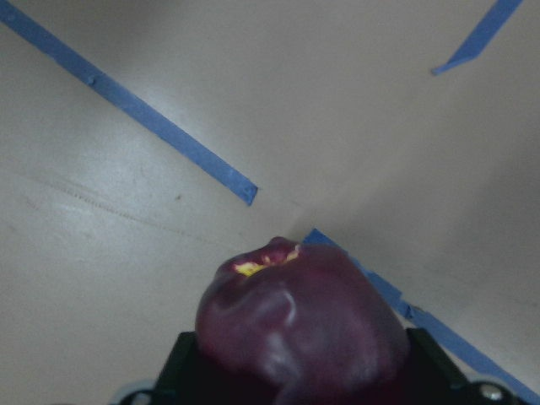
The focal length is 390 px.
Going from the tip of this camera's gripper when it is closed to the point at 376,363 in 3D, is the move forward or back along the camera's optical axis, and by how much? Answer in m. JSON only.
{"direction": "back", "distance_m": 0.043}

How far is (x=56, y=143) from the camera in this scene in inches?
7.80

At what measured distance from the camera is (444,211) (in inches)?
7.82

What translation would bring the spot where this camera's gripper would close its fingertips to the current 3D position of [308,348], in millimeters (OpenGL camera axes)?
(-1, 16, 47)

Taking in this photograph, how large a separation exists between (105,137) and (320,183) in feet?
0.362

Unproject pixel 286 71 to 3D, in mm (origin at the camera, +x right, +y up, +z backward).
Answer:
(7, 64, -190)

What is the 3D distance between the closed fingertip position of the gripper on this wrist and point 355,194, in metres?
0.079

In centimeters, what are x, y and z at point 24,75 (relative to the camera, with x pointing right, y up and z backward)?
(-12.3, 6.3, -19.3)

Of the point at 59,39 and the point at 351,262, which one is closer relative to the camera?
the point at 351,262

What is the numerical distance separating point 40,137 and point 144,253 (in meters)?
0.078

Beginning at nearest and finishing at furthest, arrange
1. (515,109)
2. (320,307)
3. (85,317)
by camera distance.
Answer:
1. (320,307)
2. (515,109)
3. (85,317)

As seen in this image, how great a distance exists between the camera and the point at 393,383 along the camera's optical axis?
12.0 cm

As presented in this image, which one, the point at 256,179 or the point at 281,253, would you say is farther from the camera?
the point at 256,179

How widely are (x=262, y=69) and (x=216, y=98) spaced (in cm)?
2.6

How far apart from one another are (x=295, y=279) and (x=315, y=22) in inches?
5.05

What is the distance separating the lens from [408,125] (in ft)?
0.631

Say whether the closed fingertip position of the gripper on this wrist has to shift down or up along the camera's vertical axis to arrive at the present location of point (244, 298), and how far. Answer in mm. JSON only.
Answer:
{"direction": "up", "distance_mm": 28}

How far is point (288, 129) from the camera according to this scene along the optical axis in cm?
19.4

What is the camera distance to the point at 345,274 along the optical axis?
12.5 centimetres

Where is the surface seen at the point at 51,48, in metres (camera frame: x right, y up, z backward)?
(-0.107, 0.075, -0.191)

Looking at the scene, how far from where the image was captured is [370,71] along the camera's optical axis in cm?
18.9

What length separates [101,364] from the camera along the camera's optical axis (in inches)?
8.51

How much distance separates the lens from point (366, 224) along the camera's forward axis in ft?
0.658

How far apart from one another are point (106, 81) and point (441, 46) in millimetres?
163

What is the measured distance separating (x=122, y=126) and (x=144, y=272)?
0.250 feet

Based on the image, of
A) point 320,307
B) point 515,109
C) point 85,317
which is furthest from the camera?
point 85,317
